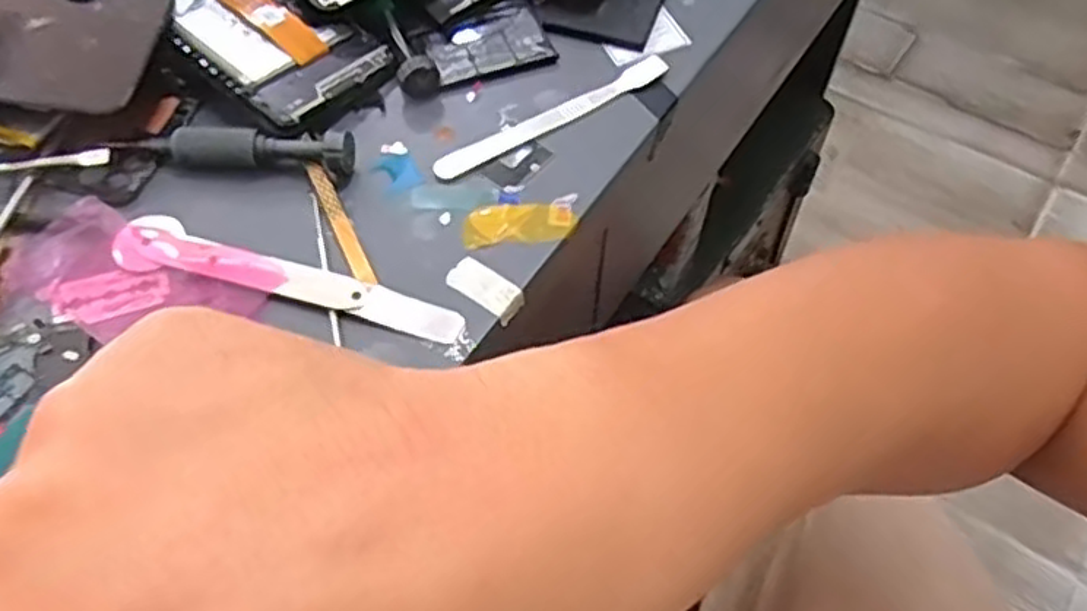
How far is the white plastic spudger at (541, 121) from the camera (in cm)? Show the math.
Edges: (434, 175), (666, 62)
Actual span across the view: about 11.5 cm
Apparent span = sqrt((666 - 434)^2 + (175 - 62)^2) = 258 px
Focal length: about 870 px
Distance = focal length * actual span / apparent span = 870 * 11.5 / 258 = 38.8 cm
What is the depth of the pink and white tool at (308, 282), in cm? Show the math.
Edges: (116, 235), (463, 317)
Actual span across the view: about 13.8 cm
Apparent span = sqrt((463 - 116)^2 + (317 - 235)^2) = 357 px
Distance = focal length * actual span / apparent span = 870 * 13.8 / 357 = 33.6 cm
